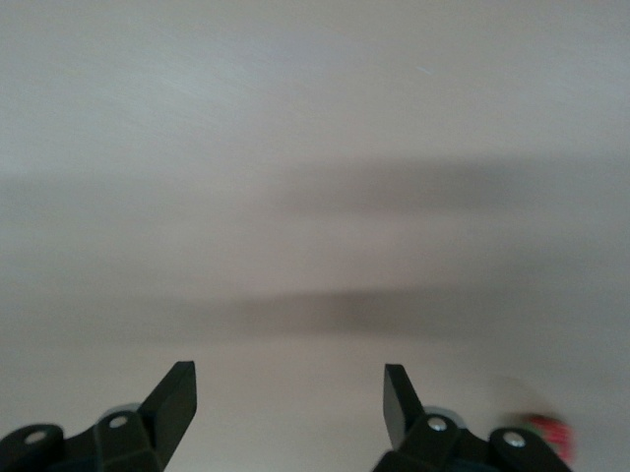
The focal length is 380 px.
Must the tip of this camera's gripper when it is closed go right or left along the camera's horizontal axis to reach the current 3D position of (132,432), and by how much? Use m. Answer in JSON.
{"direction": "left", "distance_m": 0.041}

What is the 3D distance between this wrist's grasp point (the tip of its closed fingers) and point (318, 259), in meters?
0.093

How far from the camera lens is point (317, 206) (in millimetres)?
235

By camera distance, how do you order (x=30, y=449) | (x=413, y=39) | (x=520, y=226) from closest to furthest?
(x=30, y=449)
(x=413, y=39)
(x=520, y=226)

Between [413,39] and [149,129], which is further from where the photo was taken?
[149,129]

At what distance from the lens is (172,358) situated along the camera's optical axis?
27.1cm

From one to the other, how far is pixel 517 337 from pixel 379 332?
9.0 centimetres

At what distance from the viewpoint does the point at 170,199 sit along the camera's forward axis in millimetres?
241

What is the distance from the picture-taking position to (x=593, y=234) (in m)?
0.228

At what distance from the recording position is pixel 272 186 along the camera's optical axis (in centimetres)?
23.4

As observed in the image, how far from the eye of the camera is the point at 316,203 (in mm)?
235

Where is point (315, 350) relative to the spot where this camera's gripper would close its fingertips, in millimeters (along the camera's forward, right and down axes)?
(97, 9, 18)

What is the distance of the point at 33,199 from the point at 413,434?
268 millimetres

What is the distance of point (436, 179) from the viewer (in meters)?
0.226

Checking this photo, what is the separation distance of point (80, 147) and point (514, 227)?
27.3cm

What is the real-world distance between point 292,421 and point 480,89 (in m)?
0.252

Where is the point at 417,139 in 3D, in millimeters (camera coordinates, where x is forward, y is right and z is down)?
(221, 58, -57)

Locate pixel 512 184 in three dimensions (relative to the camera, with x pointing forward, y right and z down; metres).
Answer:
(0.224, 0.115, -0.031)

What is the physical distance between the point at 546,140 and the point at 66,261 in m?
0.313

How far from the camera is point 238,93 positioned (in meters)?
0.221

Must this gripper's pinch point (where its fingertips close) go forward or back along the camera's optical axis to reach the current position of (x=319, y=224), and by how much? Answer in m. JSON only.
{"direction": "forward", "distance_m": 0.074}

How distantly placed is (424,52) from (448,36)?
0.014 metres

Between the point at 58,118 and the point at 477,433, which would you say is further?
the point at 477,433

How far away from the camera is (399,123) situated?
0.219 m

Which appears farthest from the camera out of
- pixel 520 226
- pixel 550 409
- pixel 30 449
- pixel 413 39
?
pixel 550 409

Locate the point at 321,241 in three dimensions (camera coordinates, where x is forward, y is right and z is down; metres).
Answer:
(0.241, 0.002, 0.002)

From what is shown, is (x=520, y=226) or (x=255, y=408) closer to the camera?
(x=520, y=226)
